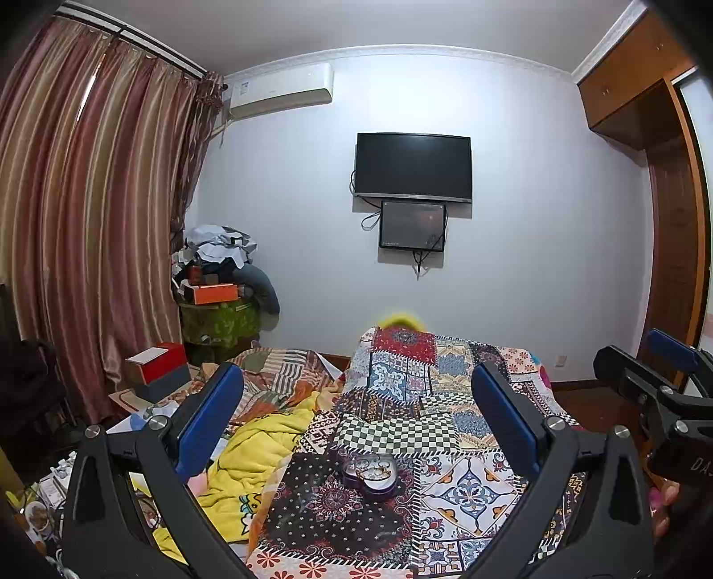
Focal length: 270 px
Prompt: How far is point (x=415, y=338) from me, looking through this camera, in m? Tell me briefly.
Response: Along the camera's viewing axis, point (x=415, y=338) is 1.041m out.

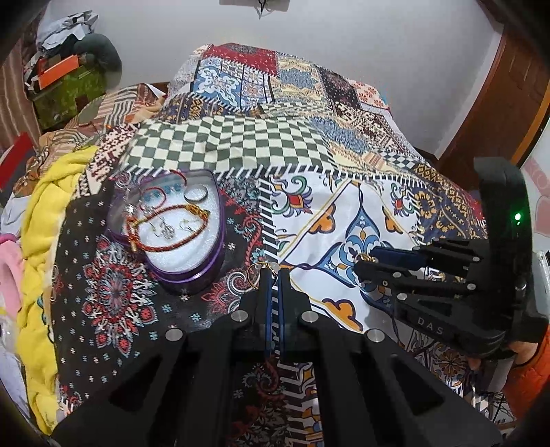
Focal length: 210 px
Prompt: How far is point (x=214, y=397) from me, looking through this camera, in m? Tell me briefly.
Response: Along the camera's viewing axis, point (x=214, y=397) is 0.040m out.

